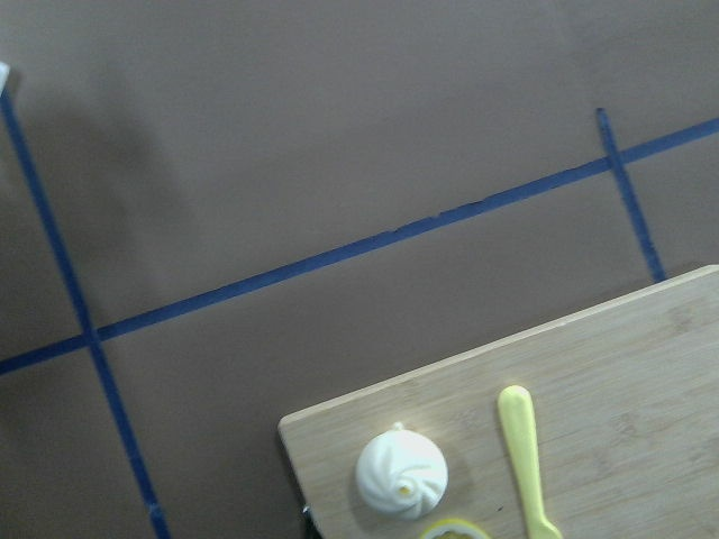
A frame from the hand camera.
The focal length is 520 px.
If the image were rotated a full 360 degrees, which side would the wooden cutting board at (629, 382) be on, right or left?
Right.
Cropping away the half of the image without the part of the wooden cutting board at (629, 382), which half would be kept, right or left?
Right.
